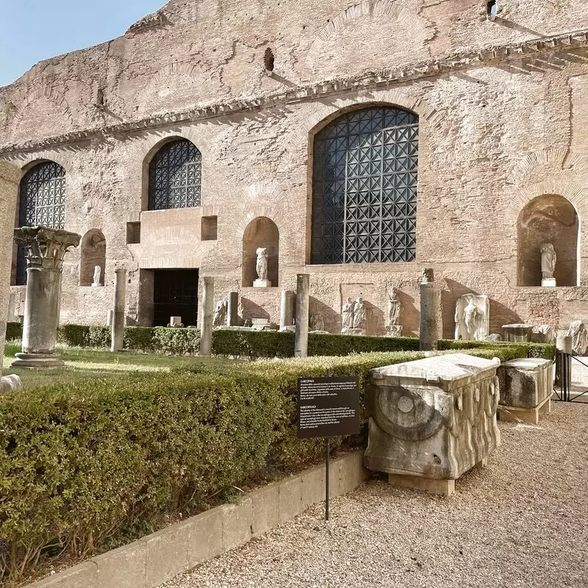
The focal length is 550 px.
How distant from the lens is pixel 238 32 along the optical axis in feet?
63.8

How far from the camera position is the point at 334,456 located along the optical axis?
4.45 meters

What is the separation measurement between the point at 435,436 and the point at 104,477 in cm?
251

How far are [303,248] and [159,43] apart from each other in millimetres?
10436

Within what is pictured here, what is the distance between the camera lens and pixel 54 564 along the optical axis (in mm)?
2533

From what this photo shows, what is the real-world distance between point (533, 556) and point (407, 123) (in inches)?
601

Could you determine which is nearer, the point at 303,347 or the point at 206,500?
the point at 206,500

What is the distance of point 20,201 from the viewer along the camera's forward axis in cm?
2469

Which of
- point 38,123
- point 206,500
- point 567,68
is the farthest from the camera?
point 38,123

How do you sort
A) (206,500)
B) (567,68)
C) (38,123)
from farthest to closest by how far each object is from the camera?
(38,123) → (567,68) → (206,500)

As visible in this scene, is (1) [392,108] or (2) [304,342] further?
(1) [392,108]

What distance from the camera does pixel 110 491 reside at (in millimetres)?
2656

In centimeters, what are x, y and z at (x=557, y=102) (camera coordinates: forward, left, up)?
(1445, -687, 499)

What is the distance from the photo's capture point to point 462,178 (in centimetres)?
1554

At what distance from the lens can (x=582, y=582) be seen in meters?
2.96

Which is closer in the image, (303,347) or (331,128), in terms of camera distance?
(303,347)

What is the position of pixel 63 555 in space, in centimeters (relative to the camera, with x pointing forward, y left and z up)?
(262, 109, -124)

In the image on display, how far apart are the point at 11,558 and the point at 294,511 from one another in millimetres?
1895

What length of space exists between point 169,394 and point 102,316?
1945 cm

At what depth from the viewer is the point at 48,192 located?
943 inches

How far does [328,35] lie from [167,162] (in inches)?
299

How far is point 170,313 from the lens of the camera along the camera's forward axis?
21031 millimetres

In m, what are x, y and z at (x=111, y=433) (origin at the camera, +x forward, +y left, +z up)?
(2.66, 0.88, -0.67)
